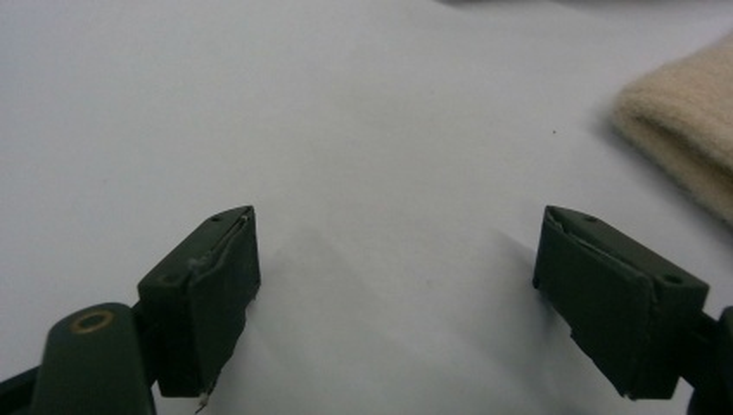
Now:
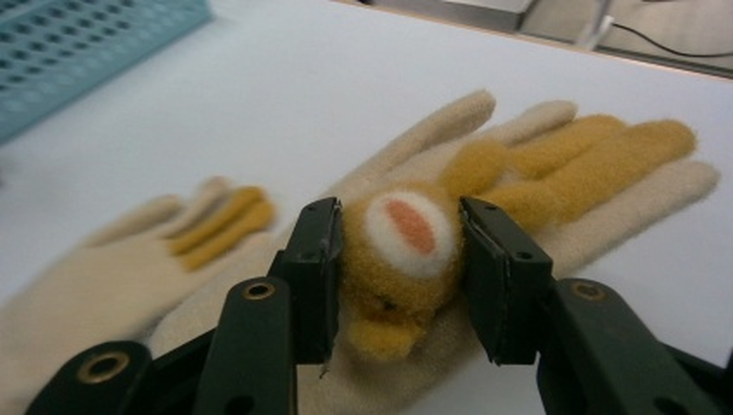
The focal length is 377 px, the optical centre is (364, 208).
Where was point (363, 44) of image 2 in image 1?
out of view
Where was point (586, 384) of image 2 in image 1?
on the gripper
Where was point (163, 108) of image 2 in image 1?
out of view
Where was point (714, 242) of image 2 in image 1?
out of view
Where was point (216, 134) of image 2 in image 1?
out of view
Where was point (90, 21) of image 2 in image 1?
out of view
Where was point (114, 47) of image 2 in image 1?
out of view
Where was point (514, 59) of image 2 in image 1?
out of view
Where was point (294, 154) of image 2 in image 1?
out of view
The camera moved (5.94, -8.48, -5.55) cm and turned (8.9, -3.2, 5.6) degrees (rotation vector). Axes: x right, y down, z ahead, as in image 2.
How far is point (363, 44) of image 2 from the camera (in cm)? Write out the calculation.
Match in image 1: out of view, so can't triangulate
Depth by eye ≈ 37.1 cm
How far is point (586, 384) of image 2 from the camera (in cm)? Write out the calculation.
Match in image 1: it moves with the camera, so can't triangulate
Depth by eye ≈ 5.5 cm
